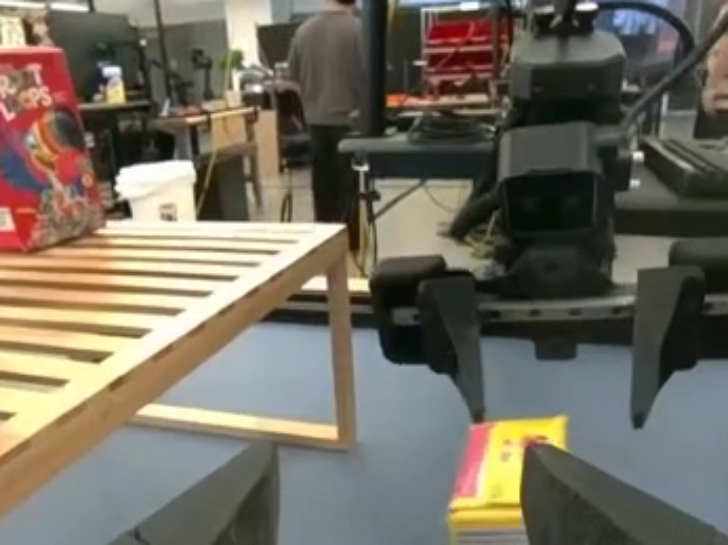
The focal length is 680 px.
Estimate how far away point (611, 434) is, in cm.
51.1
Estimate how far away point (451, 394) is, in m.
0.589
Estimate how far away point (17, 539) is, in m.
0.439
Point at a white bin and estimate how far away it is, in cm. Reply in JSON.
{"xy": [154, 186], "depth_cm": 393.4}
